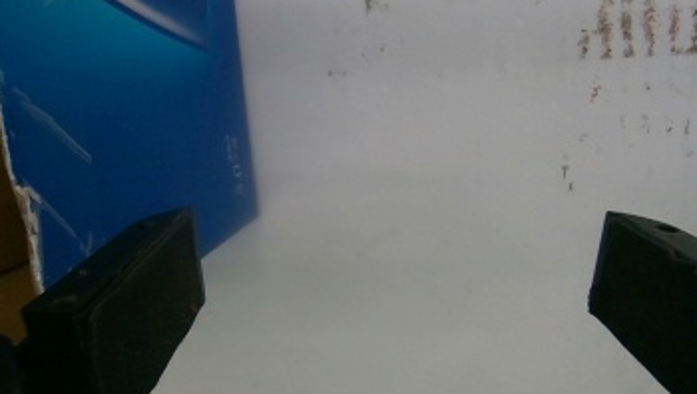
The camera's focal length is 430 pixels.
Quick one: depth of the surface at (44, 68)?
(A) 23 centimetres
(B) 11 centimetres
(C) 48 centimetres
(B) 11 centimetres
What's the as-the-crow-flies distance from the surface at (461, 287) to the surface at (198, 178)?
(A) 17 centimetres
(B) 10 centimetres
(A) 17 centimetres
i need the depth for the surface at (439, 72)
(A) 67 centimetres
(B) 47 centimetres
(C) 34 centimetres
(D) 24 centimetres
(D) 24 centimetres
